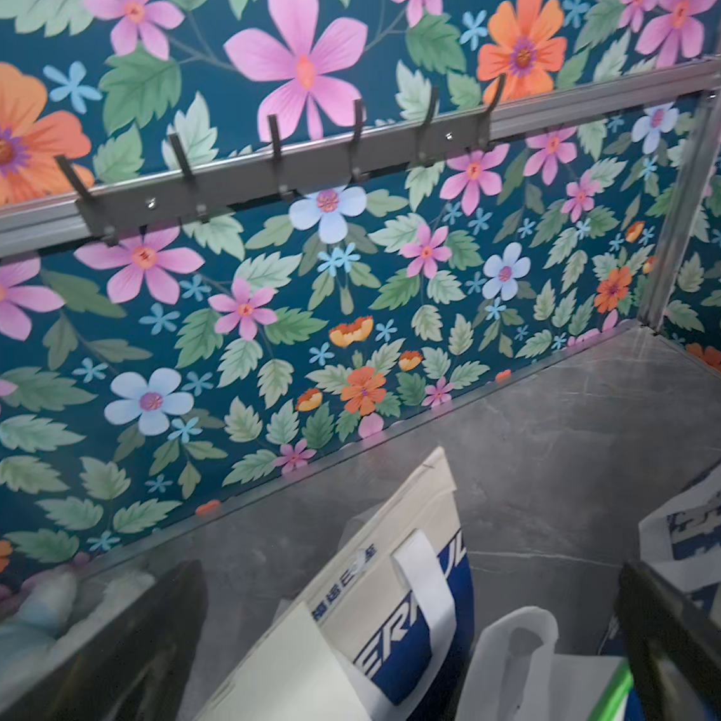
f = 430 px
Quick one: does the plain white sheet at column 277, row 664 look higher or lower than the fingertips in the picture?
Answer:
lower
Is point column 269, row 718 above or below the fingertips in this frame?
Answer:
below
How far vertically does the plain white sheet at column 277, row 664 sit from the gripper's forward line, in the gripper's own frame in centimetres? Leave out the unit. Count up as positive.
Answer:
-16.3
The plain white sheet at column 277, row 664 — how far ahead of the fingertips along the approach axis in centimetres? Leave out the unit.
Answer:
7.1
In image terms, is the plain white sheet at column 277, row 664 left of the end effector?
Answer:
yes
